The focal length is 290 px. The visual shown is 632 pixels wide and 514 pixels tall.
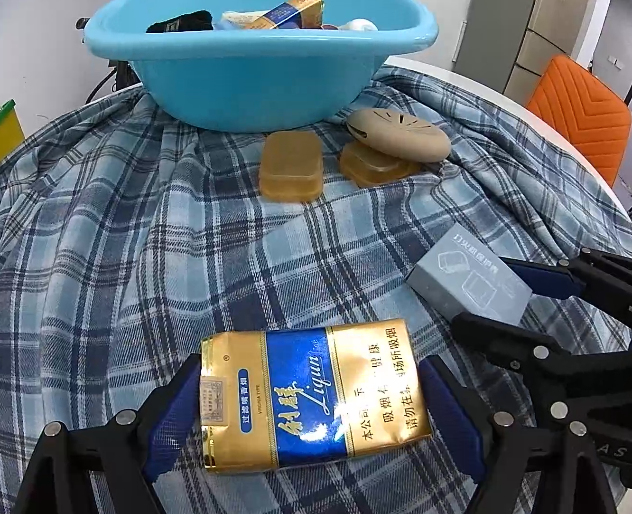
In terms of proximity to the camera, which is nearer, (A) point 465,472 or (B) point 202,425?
(A) point 465,472

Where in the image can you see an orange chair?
(580, 114)

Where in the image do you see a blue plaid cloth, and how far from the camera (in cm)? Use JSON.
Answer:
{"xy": [101, 242], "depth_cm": 15.1}

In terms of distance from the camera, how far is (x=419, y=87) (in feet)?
0.858

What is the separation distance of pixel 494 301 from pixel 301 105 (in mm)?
183

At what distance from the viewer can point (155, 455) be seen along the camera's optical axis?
0.186ft

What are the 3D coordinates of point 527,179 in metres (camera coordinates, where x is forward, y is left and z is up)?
(0.194, -0.179, 0.069)

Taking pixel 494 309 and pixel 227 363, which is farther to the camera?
pixel 494 309

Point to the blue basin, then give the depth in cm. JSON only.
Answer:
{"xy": [258, 66], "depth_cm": 14.3}

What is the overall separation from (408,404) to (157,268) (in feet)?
0.421

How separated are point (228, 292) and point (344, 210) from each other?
0.079 m

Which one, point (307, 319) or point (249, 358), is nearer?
point (249, 358)

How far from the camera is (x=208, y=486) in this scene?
0.280 feet

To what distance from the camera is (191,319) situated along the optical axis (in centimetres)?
12.7

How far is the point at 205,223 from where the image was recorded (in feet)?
0.520

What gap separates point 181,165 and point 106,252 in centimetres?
7.4

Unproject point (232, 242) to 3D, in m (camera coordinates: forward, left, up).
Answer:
(0.159, 0.047, 0.008)

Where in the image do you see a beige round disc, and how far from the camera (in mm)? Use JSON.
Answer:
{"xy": [398, 135], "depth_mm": 176}

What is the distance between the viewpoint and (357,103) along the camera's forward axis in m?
0.264

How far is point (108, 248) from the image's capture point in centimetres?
15.2

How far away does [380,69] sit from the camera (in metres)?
0.293
